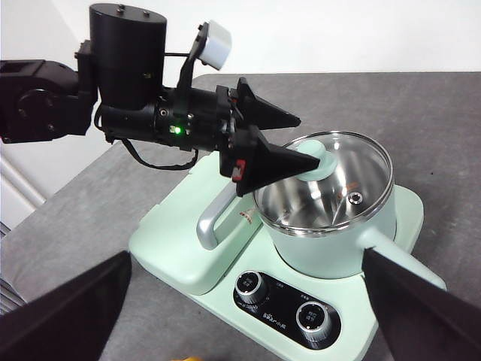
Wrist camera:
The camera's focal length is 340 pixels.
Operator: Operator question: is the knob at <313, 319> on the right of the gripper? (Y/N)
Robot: Y.
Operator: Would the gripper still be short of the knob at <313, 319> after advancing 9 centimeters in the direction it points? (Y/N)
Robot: Y.
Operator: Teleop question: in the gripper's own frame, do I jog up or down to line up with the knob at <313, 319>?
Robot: Down.
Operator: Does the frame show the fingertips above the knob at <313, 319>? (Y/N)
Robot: Y.
